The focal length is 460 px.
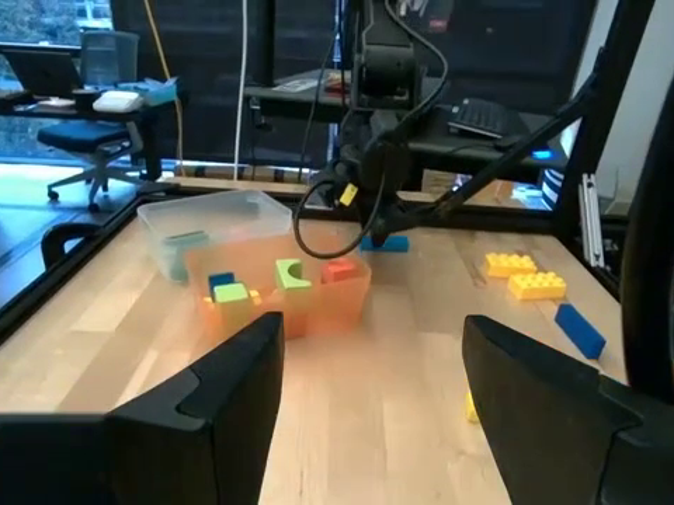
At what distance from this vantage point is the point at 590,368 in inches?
3.07

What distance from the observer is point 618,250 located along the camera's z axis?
2.670 ft

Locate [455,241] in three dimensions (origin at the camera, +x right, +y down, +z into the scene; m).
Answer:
(0.191, -0.017, 0.742)

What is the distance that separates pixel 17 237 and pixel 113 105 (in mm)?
1306

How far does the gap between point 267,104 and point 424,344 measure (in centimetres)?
86.5

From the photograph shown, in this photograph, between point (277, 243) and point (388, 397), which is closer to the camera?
point (388, 397)

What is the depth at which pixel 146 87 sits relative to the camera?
212.6 centimetres

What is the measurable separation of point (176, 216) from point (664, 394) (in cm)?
65.4

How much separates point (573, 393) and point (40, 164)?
412.7 cm

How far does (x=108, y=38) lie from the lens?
9.493ft

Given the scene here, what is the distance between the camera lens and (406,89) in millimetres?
540

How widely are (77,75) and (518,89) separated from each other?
285.8cm

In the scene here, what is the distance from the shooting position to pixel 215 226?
0.697 metres

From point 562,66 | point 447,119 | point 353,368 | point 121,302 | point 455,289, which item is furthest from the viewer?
point 562,66

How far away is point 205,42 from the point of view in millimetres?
3054

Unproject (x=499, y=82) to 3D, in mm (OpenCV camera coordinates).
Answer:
(1175, -1239, 3342)

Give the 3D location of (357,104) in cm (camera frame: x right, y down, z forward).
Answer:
(2.3, -17.4, 53.7)

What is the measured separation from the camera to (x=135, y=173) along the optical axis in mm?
3381

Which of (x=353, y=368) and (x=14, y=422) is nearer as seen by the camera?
(x=14, y=422)

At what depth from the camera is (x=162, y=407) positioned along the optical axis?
6.0 centimetres

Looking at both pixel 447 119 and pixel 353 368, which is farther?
pixel 447 119

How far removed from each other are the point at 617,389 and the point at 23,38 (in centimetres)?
397.2

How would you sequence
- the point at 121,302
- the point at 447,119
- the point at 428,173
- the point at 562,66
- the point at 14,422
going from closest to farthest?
the point at 14,422 → the point at 121,302 → the point at 428,173 → the point at 447,119 → the point at 562,66
